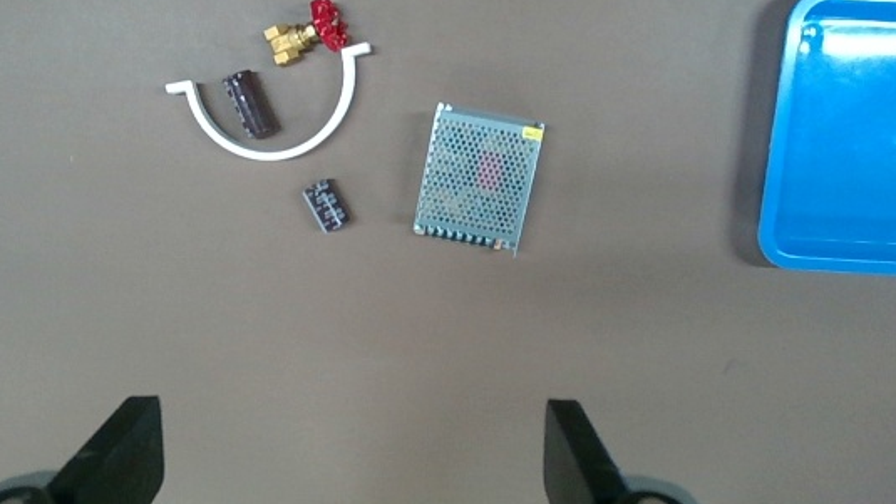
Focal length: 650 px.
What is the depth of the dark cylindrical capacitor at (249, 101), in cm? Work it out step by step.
Real size: about 6.6 cm
Edge pixels: (236, 72), (265, 136)
Size in pixels = sqrt((265 - 236)^2 + (136 - 72)^2) = 70 px
Distance from the camera = focal length * real size / size in pixels = 650 * 6.6 / 70 = 61.3 cm
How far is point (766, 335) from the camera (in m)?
0.661
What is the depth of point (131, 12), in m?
0.631
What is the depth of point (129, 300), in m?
0.675
